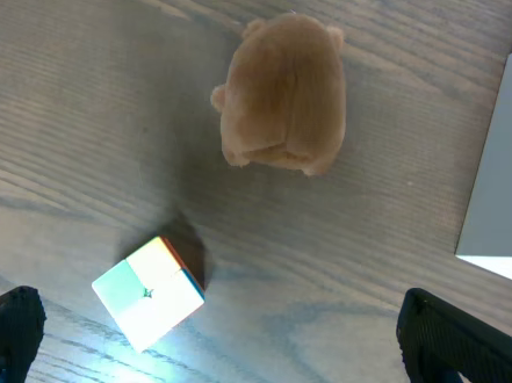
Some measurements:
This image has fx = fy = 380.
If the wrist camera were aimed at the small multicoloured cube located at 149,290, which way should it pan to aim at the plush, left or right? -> Right.
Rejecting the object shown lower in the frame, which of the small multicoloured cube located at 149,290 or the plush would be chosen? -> The plush.
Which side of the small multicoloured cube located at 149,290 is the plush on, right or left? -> Right.
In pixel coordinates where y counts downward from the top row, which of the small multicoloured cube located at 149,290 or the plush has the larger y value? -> The small multicoloured cube.
